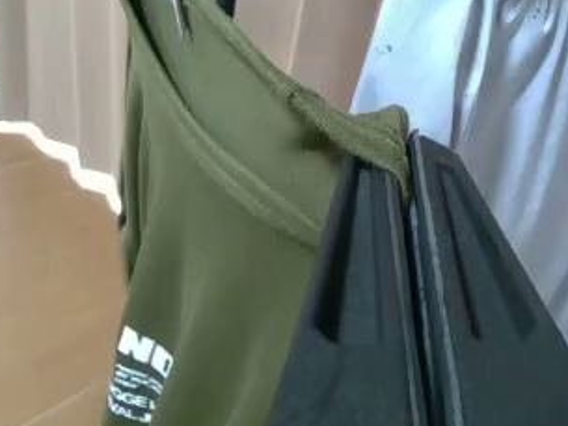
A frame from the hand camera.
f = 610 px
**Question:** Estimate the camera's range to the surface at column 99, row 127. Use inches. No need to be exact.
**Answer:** 56 inches

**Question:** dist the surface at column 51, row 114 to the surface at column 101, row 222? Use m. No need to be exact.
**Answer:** 0.30 metres

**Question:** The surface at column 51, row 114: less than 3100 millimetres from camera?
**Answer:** yes

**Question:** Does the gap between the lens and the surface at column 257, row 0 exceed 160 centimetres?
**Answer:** no

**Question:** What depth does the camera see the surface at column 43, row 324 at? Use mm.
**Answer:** 1259 millimetres

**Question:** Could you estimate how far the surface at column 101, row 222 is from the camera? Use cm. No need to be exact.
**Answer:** 151 centimetres

